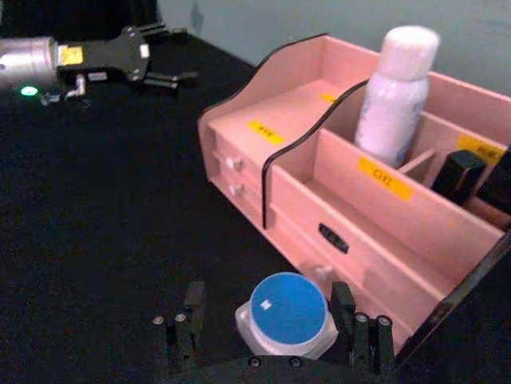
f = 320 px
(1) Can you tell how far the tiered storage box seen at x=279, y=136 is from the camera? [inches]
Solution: The camera is 12.6 in from the tiered storage box seen at x=279, y=136.
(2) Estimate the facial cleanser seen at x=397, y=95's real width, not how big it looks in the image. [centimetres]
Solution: Close to 4.2 cm.
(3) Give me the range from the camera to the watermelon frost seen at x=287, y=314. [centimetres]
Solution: It's 21.4 cm away.
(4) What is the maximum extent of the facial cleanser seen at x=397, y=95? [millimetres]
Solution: Somewhere around 96 mm.
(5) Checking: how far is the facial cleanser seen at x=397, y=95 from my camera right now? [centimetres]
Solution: Approximately 22.6 cm.
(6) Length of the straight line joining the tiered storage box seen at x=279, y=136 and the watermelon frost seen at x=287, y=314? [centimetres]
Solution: I'd say 17.6 cm.
